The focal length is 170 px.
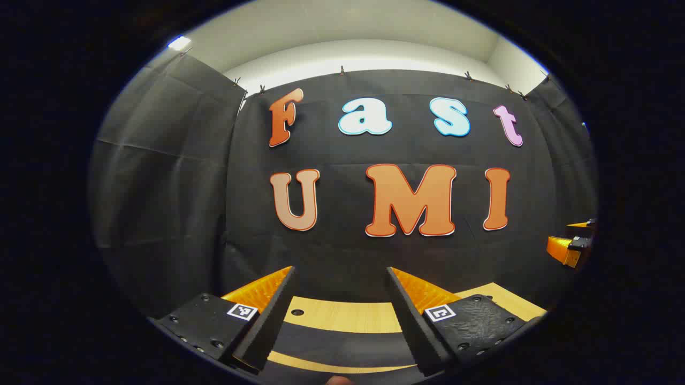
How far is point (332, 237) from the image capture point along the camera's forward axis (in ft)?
2.223

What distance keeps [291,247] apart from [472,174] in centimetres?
84.9

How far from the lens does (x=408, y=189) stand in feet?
1.907

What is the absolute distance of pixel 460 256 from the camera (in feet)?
1.635

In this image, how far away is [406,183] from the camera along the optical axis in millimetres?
585

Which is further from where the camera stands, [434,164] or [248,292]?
[434,164]

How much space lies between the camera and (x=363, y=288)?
2.046ft

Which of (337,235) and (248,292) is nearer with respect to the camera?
(248,292)

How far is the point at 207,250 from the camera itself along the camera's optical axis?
633mm

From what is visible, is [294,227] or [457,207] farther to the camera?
[294,227]

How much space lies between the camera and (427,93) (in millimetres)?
559

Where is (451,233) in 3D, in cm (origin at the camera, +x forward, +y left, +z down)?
(51.8, -40.0, 15.7)

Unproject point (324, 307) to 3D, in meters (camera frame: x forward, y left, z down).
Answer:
(0.540, 0.067, 0.497)

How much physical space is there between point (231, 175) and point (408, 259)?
99.6 centimetres

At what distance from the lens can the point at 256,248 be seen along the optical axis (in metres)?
0.785

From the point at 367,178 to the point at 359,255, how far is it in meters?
0.346

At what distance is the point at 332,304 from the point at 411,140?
798 mm

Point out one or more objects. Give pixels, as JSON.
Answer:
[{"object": "small glaring lamp", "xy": [179, 43]}]
